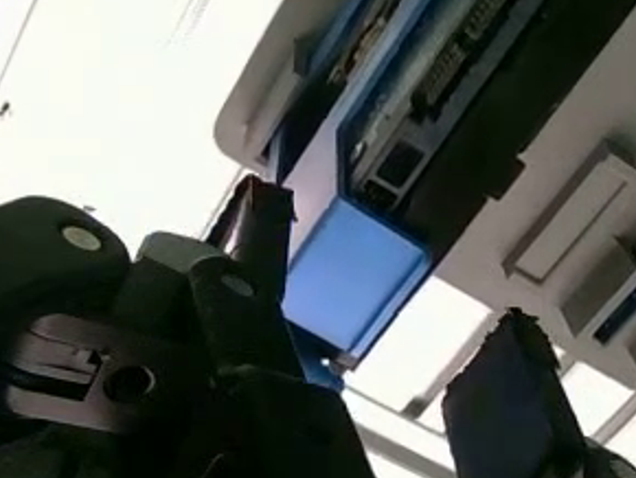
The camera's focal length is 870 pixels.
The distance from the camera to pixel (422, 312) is 0.350 m.
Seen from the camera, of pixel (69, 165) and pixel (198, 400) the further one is pixel (69, 165).
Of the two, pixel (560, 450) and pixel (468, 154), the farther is pixel (468, 154).
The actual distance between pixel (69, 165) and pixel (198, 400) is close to 0.242 m.
